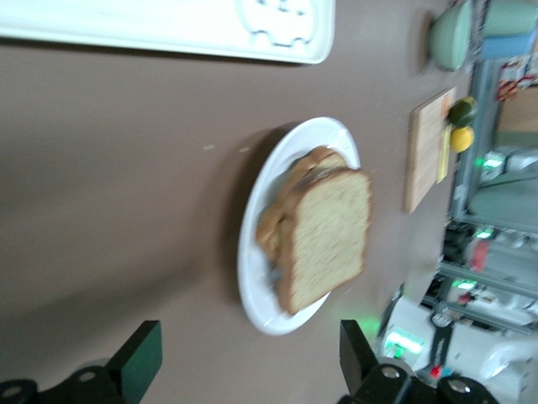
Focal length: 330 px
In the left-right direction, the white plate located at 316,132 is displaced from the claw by 2.1 in right.
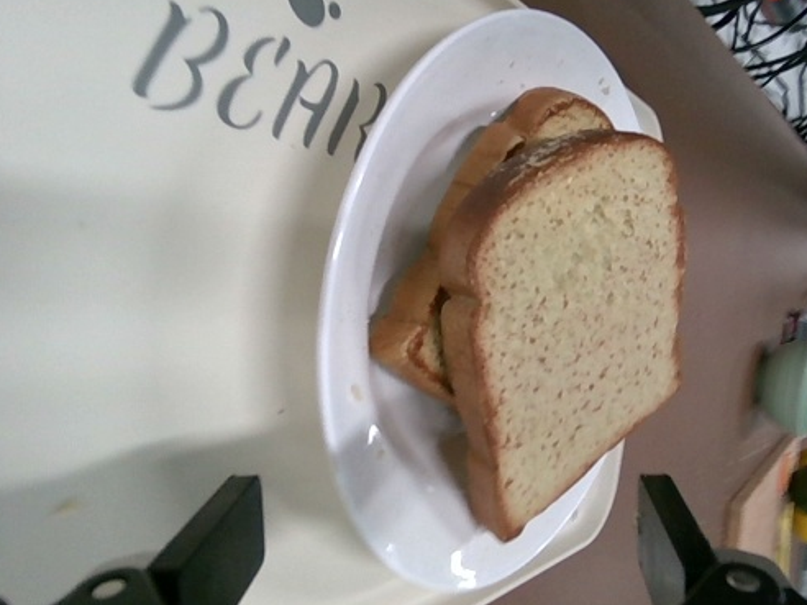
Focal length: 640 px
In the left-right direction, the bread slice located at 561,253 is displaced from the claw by 1.3 in right.
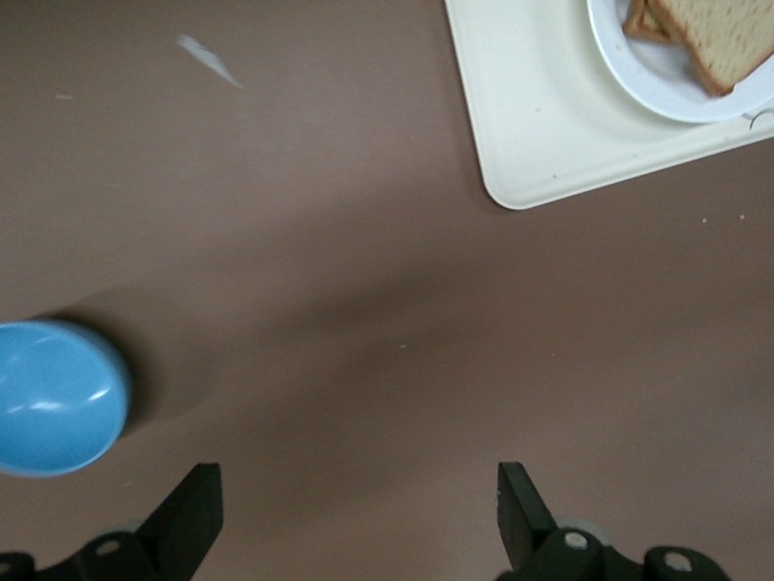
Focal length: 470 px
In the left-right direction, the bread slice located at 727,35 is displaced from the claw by 10.7 in right.
